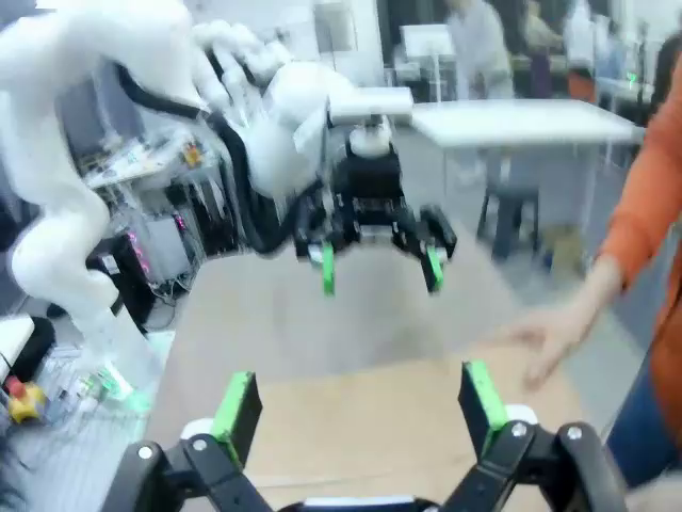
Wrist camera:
Q: Checking: how far is pixel (569,111) from my camera right now?
A: 5.3 ft
Q: Camera-to-box at pixel (373,428) range?
A: 1.1 ft
Q: Please tell me the depth of pixel (522,106) as seen from the camera.
A: 5.7 ft
Q: What is the Euclidean distance between pixel (161,206) and the box at pixel (373,428)?
A: 7.3 ft
Q: Would pixel (161,206) be farther from the viewpoint than pixel (459,431)? Write 1 for yes and 0 for no.
A: 1
